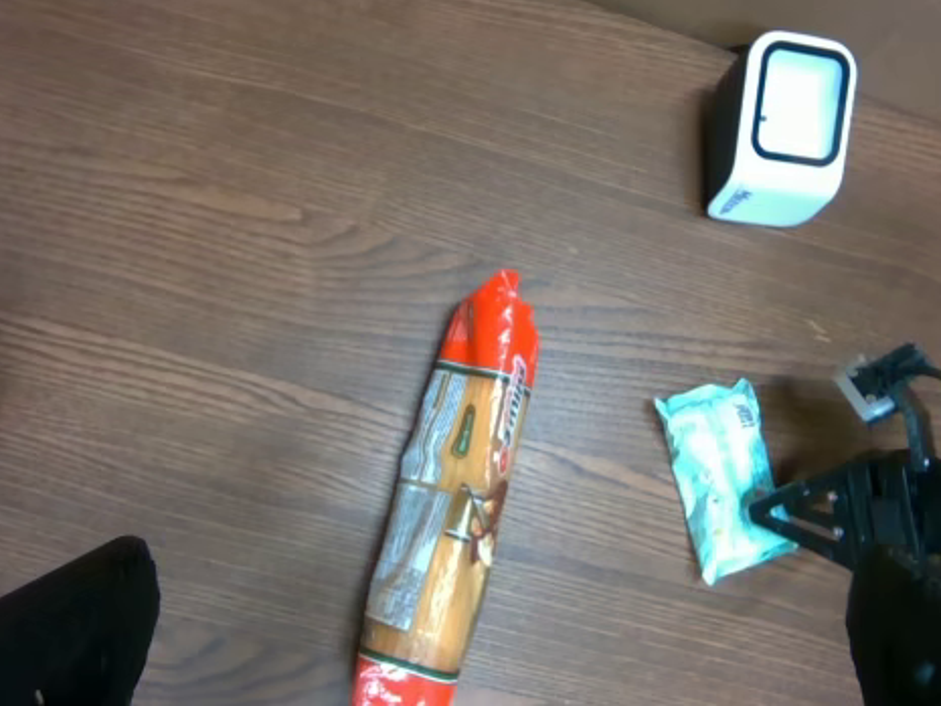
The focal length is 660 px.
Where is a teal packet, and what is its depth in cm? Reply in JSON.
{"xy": [713, 413], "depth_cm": 47.5}
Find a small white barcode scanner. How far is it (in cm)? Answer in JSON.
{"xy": [784, 96], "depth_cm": 47.5}
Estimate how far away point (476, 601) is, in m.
0.40
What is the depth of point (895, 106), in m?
0.59
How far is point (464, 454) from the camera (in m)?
0.40
